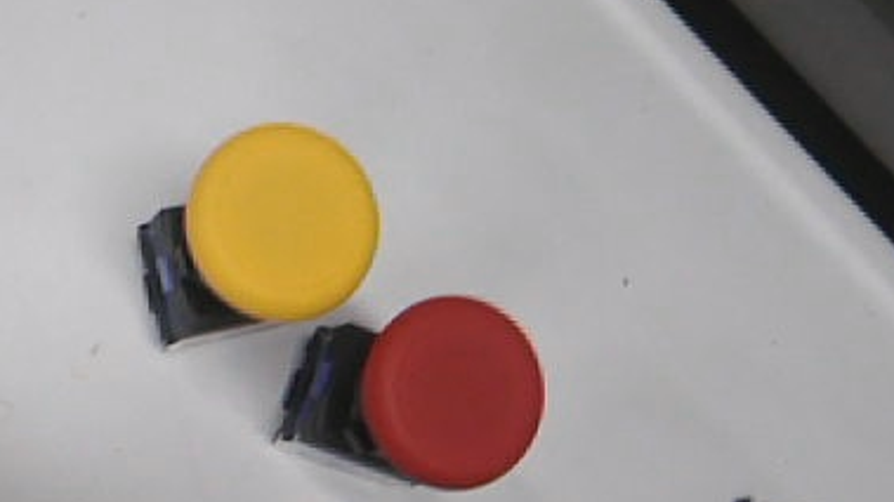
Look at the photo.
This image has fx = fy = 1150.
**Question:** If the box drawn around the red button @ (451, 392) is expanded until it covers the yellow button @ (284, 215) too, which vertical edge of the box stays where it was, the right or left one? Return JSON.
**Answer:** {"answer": "right"}

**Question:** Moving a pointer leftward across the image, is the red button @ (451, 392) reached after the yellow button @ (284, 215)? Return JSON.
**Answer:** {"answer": "no"}

